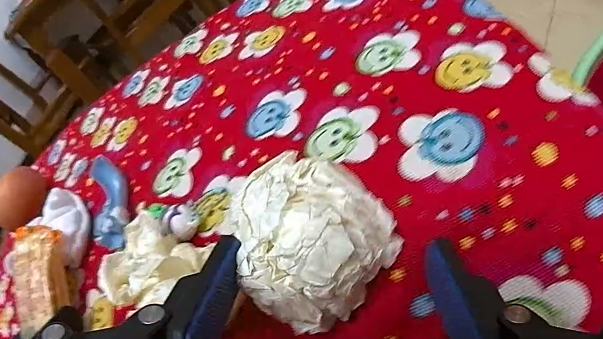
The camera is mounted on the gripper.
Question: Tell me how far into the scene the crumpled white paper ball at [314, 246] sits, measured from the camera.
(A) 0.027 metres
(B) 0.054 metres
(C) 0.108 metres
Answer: (C)

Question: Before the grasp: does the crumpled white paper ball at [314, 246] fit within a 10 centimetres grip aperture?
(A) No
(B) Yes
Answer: (B)

